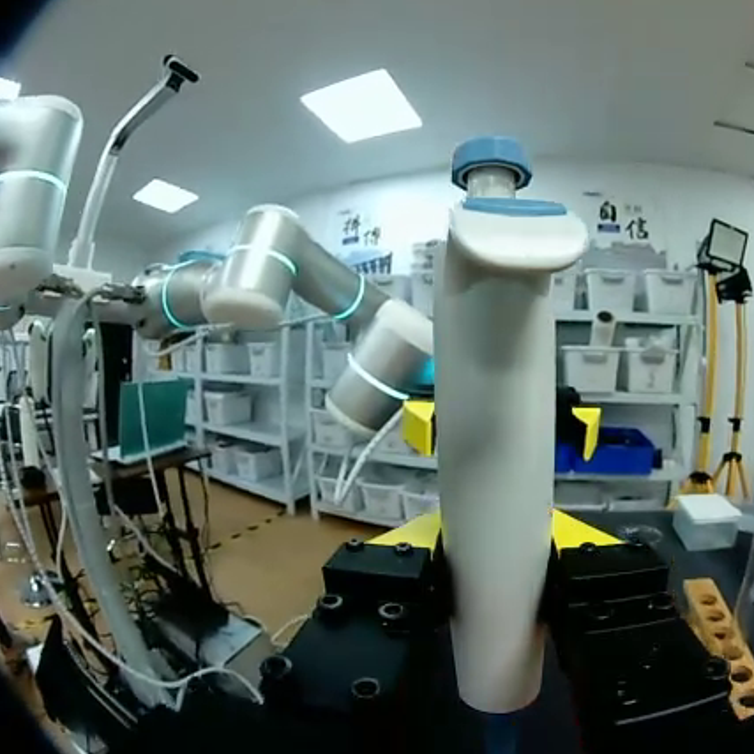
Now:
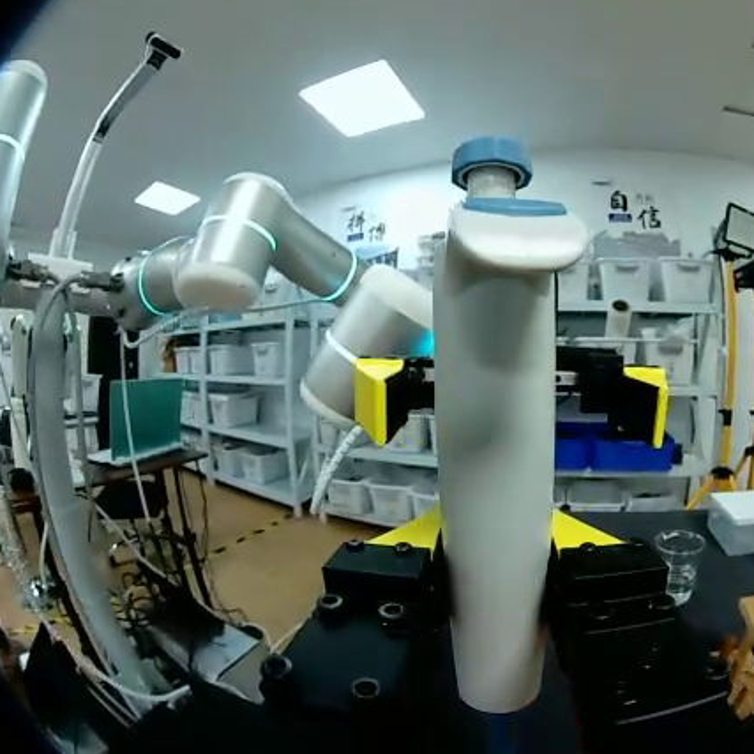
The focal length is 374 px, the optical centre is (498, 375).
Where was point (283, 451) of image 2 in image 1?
[277, 449]
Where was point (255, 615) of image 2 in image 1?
[252, 608]
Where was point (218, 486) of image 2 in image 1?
[212, 483]
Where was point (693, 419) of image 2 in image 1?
[674, 426]
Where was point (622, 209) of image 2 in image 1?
[611, 219]
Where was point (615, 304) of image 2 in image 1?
[600, 315]
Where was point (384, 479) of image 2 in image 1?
[375, 478]
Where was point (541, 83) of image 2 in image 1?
[536, 97]
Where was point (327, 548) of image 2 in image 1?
[324, 546]
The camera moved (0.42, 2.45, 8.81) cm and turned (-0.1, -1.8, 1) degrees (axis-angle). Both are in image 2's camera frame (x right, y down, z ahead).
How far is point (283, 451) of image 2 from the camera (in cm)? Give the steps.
In image 1: (277, 449)
Lens distortion: too large to triangulate
Depth ≈ 259.1 cm
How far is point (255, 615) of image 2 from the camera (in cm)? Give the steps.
In image 1: (252, 608)
Lens distortion: too large to triangulate
Depth ≈ 108.0 cm
